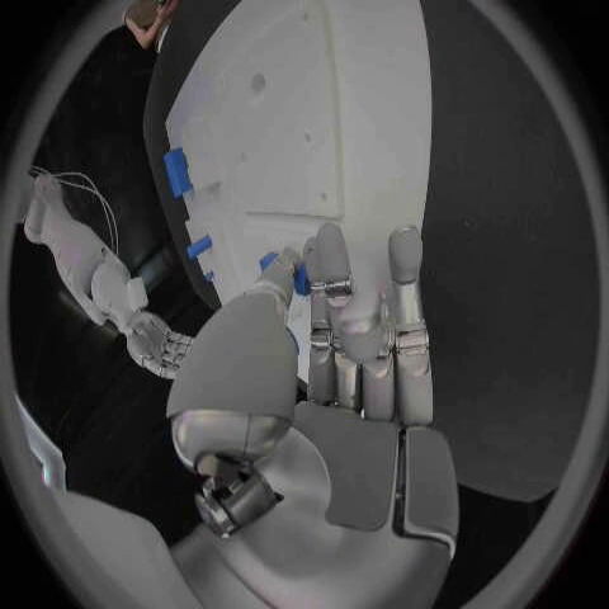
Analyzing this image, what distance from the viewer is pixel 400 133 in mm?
65

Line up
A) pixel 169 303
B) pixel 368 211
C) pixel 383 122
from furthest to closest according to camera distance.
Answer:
pixel 169 303 → pixel 368 211 → pixel 383 122

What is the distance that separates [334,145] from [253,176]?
81 millimetres

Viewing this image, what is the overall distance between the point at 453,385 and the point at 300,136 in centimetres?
20.1

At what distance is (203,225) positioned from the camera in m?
0.225

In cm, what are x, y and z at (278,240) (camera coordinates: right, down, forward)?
(-2.7, -4.9, 15.7)

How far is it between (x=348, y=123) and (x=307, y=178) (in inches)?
1.56

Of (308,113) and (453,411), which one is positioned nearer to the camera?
(308,113)

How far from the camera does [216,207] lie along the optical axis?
19.8 cm

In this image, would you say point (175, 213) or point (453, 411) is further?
point (175, 213)

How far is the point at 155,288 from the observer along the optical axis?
856mm

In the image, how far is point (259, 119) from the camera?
0.327ft

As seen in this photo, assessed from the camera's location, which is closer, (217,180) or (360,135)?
(360,135)

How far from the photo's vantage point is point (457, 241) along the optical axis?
75mm

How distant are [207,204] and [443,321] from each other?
29.4cm

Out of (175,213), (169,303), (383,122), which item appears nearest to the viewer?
(383,122)

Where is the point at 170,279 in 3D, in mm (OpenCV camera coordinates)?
(-901, -136, 924)

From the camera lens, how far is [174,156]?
168mm

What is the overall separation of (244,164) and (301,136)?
2.65 inches

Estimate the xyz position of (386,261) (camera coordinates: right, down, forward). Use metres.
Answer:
(0.053, -0.023, 0.107)

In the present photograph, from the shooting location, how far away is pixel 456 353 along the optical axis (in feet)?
0.342

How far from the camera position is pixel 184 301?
104.5 cm
